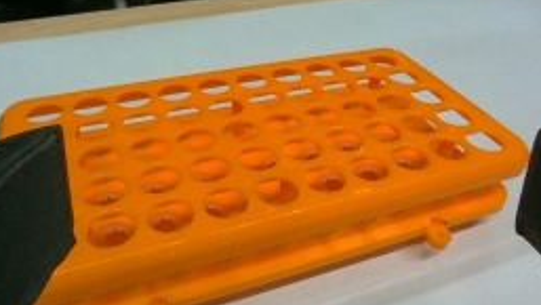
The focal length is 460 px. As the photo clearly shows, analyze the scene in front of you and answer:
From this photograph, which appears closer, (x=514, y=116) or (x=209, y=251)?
(x=209, y=251)

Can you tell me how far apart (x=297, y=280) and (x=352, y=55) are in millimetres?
152

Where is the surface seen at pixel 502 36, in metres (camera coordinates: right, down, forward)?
(0.227, -0.114, 0.452)

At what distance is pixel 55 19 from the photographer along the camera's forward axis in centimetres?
47.1

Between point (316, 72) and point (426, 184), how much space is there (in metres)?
0.129

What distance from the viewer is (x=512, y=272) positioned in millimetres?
232

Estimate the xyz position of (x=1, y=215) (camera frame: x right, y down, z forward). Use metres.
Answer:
(-0.040, 0.009, 0.066)

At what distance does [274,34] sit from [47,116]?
243 millimetres

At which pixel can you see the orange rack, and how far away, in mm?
[257, 169], 215 mm

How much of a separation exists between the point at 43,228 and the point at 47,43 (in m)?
0.365

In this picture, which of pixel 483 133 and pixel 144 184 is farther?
pixel 483 133

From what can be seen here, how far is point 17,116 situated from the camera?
22.5cm

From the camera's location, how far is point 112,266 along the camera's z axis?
0.539ft

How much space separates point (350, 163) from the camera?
21.4 centimetres

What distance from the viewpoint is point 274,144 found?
0.221 m

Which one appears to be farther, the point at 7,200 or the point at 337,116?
the point at 337,116

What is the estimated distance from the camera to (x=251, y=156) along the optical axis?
0.216 m

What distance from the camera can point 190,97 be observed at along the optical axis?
0.250 m
